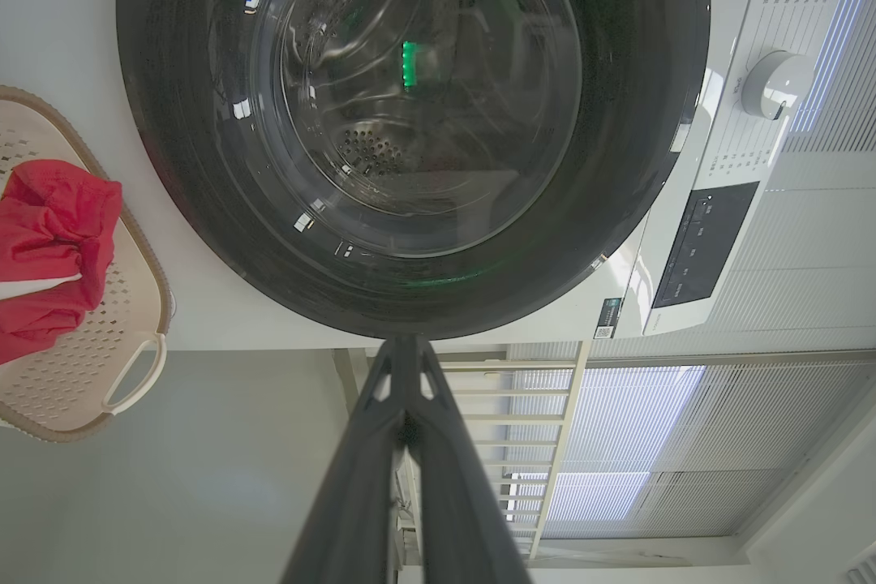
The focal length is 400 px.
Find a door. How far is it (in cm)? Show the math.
Location: (210, 203)
Edges: (156, 169), (664, 169)
Apparent span = 664 - 156 = 508 px
Actual span ≈ 44.8 cm
Depth = focal length × actual span / apparent span = 400 × 44.8 / 508 = 35.3 cm
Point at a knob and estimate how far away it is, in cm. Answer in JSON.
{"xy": [774, 82], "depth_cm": 32.5}
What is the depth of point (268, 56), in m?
0.355
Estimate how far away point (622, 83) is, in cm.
31.0
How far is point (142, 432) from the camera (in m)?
0.595
